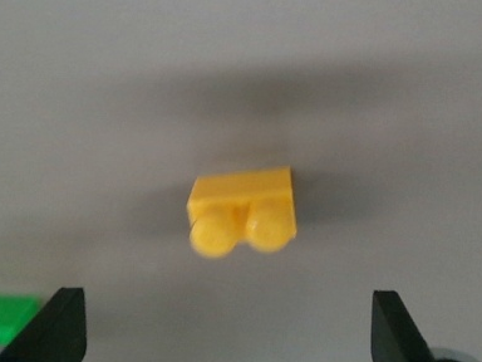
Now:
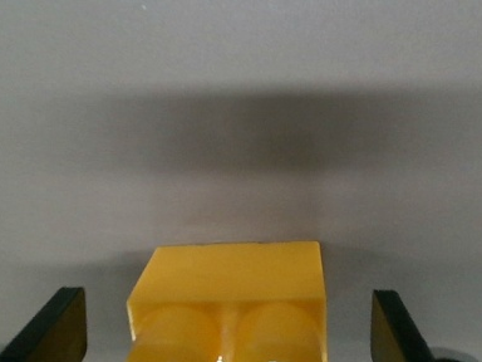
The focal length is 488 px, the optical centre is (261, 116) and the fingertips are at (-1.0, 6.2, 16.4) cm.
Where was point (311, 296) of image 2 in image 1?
[285, 192]
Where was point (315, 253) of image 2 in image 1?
[288, 173]
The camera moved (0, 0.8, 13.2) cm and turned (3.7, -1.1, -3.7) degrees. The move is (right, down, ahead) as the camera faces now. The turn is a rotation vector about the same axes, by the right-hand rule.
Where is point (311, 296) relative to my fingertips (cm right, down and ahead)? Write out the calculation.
Match in image 1: (285, 192)
Lens distortion: small
Without the rotation = (285, 192) rotated by (-3.7, 1.1, 3.7) degrees = (289, 226)
Disparity in y = 226 - 296 = -70 px
Pixels from centre = 226 - 116 = 110 px
Depth = (focal length · move down - pixels from centre · move ahead) / disparity = (488 · 0.8 - 110 · 13.2) / (-70) = (390.4 - 1452) / (-70) = -1061.6 / (-70) = 15.2 cm
Right of the camera = (x - centre x) · depth / focal length = (311 - 261) · 15.2 / 488 = 1.6 cm
Down from the camera = (y - centre y) · depth / focal length = (296 - 116) · 15.2 / 488 = 5.6 cm
From the fingertips = (right, down, depth) - fingertips = (1.6, 5.6, 15.2) - (-1.0, 6.2, 16.4) = (2.6, -0.6, -1.2) cm
Between the fingers? maybe
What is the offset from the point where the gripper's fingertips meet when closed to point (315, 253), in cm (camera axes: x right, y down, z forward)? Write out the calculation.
Match in image 1: (288, 173)
Lens distortion: small
Without the rotation = (288, 173) rotated by (-3.7, 1.1, 3.7) degrees = (293, 207)
Disparity in y = 207 - 253 = -46 px
Pixels from centre = 207 - 116 = 91 px
Depth = (focal length · move down - pixels from centre · move ahead) / disparity = (488 · 0.8 - 91 · 13.2) / (-46) = (390.4 - 1201.2) / (-46) = -810.8 / (-46) = 17.6 cm
Right of the camera = (x - centre x) · depth / focal length = (315 - 261) · 17.6 / 488 = 1.9 cm
Down from the camera = (y - centre y) · depth / focal length = (253 - 116) · 17.6 / 488 = 4.9 cm
From the fingertips = (right, down, depth) - fingertips = (1.9, 4.9, 17.6) - (-1.0, 6.2, 16.4) = (2.9, -1.3, 1.2) cm
Between the fingers? maybe
